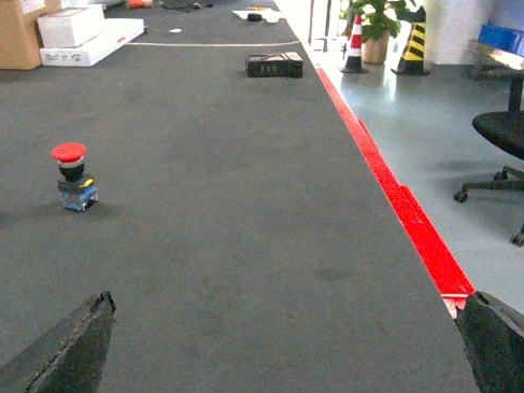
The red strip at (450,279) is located 40.9 centimetres from the end effector's fingertips.
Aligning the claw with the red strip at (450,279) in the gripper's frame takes 20.2 centimetres right and 22.0 centimetres down.
